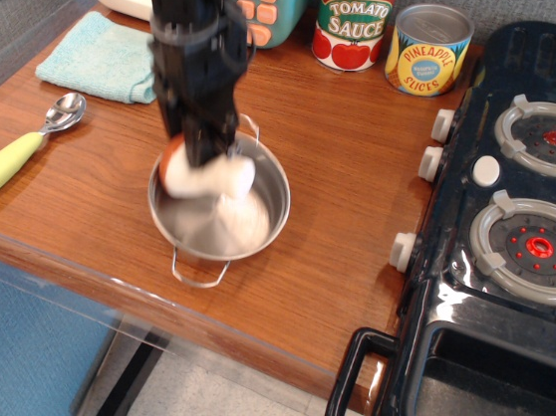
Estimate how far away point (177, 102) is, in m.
0.41
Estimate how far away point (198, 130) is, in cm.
38.0
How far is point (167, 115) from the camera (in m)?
0.42
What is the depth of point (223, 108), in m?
0.37
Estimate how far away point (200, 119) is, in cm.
38.0
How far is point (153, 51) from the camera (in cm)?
40.1
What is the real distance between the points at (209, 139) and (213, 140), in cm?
0.9
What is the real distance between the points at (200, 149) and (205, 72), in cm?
5.3
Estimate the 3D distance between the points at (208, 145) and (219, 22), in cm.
9.2
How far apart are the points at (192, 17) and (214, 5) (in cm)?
1.4
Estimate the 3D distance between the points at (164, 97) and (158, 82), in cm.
1.1
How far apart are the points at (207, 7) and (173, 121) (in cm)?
10.8
